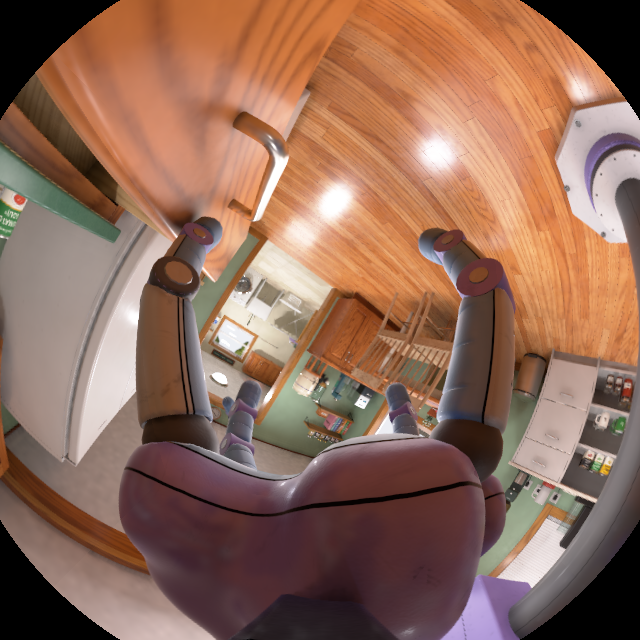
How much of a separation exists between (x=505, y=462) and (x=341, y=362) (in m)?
2.080

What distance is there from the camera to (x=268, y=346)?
584.4 cm

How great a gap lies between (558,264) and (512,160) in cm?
55.6

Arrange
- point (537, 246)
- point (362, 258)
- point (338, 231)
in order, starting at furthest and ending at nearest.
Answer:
point (362, 258) → point (338, 231) → point (537, 246)

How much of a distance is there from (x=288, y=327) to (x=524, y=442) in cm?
557.6

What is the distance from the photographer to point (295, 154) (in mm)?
1047

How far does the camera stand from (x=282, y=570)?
0.018 meters

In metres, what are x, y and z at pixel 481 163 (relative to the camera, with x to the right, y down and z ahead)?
(0.592, -0.574, 0.543)

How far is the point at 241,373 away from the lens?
5.537m

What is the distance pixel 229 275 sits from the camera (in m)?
2.484

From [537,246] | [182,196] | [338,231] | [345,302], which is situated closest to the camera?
[182,196]

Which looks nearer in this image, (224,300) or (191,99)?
(191,99)

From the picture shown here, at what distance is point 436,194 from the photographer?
2.719 feet

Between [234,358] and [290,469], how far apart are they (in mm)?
3666

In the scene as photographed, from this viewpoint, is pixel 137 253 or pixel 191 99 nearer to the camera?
pixel 191 99

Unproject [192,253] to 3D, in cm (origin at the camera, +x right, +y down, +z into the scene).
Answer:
(-5.8, -3.0, 9.0)

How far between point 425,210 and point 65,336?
1.532 meters

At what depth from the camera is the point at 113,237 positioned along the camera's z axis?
0.357 metres

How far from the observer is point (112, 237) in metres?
0.353

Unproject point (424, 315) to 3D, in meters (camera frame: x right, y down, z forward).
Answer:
(0.803, -0.035, 1.622)

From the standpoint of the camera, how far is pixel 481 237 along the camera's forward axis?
2.848 ft

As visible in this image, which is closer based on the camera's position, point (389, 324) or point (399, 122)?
point (399, 122)
